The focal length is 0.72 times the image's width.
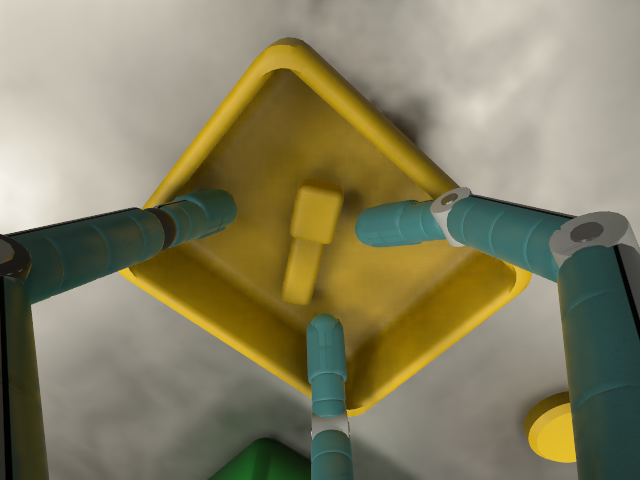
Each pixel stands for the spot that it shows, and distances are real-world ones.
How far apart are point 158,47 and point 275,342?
0.120m

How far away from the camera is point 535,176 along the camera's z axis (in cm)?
18.1

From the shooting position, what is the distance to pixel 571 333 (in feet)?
0.240

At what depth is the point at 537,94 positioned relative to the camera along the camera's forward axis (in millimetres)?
166

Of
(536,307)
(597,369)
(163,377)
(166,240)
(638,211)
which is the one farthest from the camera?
(163,377)

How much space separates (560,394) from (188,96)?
0.729ft

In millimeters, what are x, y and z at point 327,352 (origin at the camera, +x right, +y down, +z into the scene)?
(3, 43, 177)

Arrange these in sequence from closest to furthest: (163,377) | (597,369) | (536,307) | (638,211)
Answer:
1. (597,369)
2. (638,211)
3. (536,307)
4. (163,377)

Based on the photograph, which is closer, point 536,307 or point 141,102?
point 141,102

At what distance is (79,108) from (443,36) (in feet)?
0.438

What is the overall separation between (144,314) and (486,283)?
151 mm

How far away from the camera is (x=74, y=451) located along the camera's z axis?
10.22 inches

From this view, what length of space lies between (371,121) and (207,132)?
49 millimetres

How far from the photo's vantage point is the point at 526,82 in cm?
16.5

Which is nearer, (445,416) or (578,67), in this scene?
(578,67)

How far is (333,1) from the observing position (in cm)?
15.4

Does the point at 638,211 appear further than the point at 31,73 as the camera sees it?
Yes

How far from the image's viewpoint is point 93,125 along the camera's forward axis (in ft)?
0.572

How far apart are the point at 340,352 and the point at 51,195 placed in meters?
0.132

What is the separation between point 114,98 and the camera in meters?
0.169

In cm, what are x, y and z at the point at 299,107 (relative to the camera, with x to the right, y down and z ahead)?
(-0.7, -4.8, 16.7)

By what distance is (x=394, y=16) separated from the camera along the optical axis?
0.510ft

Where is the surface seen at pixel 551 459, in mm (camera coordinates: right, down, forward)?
(121, 114, 241)
